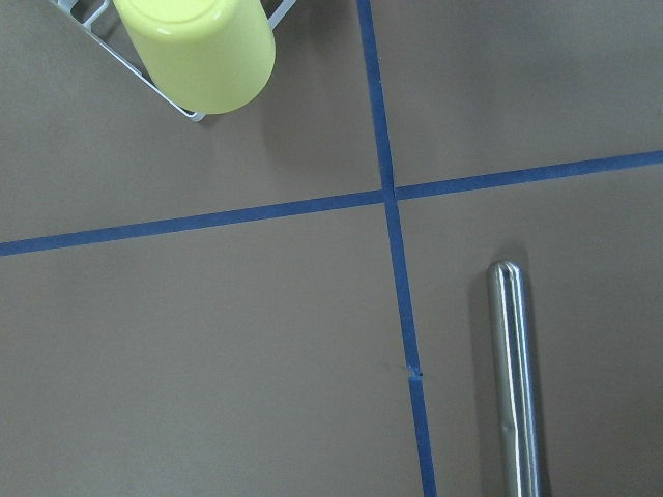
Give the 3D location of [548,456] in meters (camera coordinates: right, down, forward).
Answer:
(0.162, 0.154, 0.361)

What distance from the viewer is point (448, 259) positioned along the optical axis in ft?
1.174

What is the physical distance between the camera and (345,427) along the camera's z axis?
0.363 m

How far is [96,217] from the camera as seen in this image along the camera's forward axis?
1.193ft

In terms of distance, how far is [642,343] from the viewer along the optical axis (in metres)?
0.356

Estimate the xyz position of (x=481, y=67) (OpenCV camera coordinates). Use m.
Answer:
(0.109, -0.135, 0.353)

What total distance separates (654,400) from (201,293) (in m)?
0.347

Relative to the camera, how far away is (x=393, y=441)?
0.363m

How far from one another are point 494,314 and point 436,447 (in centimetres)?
11.0

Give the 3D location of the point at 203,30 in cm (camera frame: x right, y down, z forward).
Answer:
(-5.5, -9.5, 20.6)

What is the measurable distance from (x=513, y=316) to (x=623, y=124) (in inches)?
6.40

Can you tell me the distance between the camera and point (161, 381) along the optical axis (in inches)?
14.41

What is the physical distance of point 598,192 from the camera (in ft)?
1.160

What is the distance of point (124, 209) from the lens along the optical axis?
0.363m

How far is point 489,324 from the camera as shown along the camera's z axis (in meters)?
0.358

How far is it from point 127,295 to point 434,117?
10.45 inches

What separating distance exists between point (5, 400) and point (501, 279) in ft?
1.267

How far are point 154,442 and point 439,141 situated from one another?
313mm
